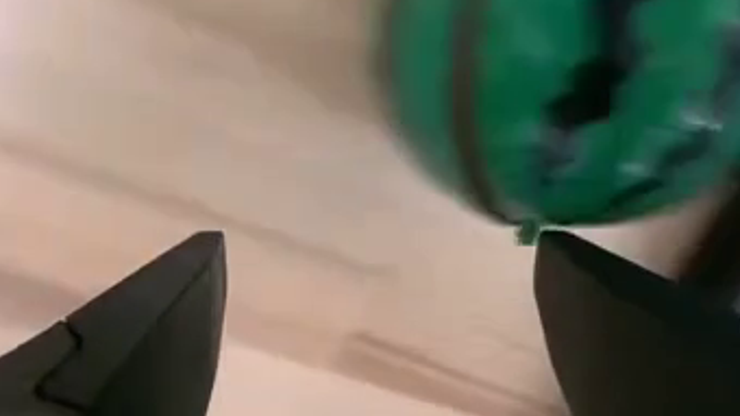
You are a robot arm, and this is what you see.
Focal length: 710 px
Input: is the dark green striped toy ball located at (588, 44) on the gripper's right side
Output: Yes
